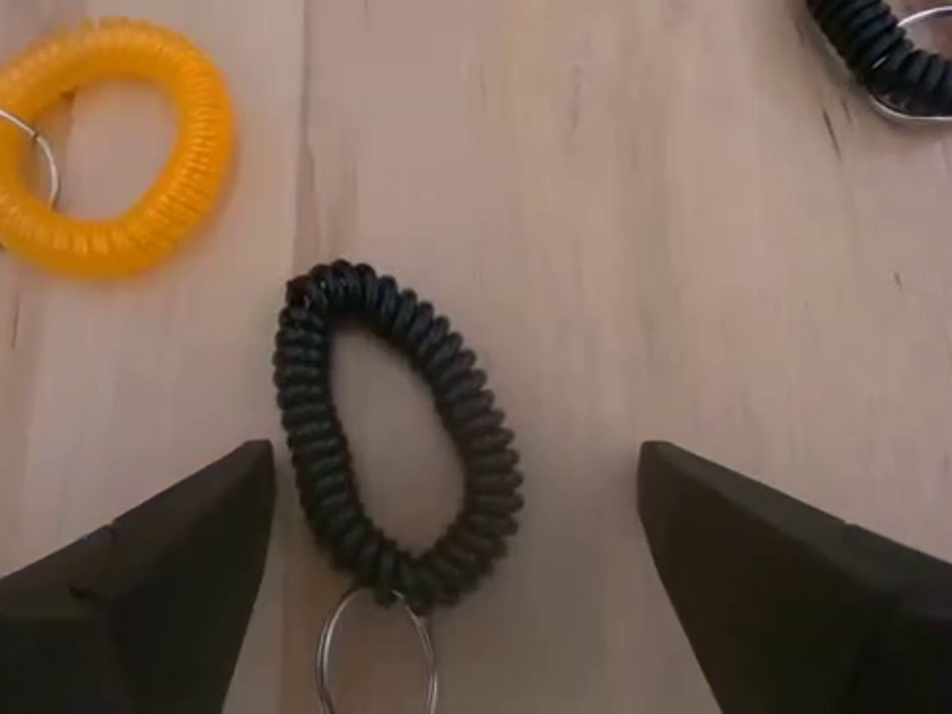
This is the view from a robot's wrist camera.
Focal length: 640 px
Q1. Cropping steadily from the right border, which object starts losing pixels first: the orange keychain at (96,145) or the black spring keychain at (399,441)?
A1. the black spring keychain

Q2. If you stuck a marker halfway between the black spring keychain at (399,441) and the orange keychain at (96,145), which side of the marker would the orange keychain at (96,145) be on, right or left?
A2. left

